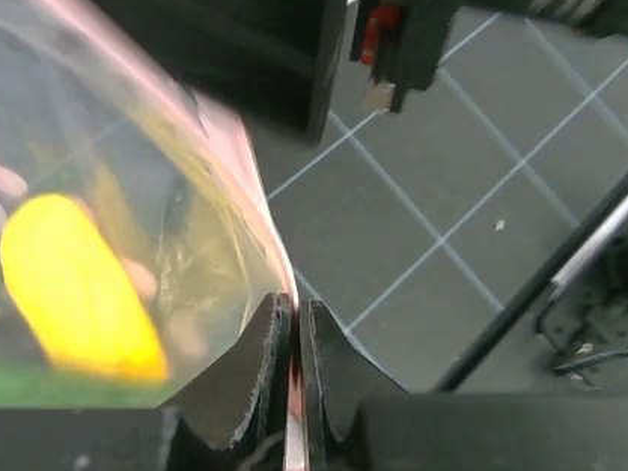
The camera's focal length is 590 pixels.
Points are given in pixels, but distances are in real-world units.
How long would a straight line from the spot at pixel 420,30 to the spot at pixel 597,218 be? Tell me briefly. Around 422 mm, point to point.
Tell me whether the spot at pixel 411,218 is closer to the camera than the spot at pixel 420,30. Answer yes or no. no
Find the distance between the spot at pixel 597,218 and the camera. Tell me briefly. Around 494 mm.
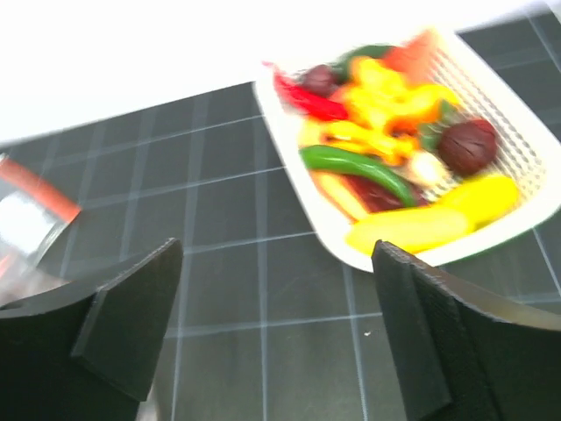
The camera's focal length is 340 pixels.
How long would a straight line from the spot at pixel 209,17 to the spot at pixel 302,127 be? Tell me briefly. Around 230 mm, point to point.
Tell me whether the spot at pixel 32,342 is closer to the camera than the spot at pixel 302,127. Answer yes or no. yes
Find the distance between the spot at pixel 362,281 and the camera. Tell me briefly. Around 394 mm.
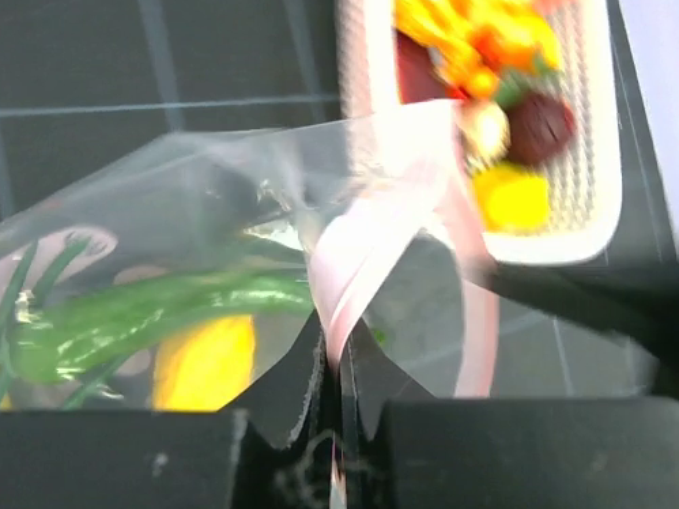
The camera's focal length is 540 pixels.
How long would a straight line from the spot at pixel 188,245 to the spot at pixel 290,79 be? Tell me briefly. Around 148 mm, point to point.
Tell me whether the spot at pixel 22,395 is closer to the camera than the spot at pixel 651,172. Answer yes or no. yes
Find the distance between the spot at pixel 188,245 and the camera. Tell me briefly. Around 345 mm.
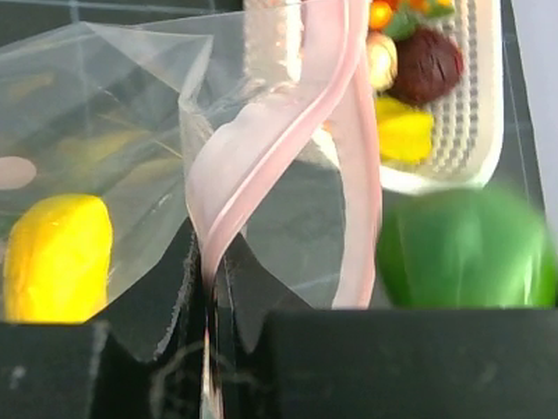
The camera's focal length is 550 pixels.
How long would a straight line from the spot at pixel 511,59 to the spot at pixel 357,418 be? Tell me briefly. Around 727 mm, point to point.
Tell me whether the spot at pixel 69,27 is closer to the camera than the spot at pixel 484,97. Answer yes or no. yes
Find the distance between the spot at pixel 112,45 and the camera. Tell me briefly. Around 348 mm.
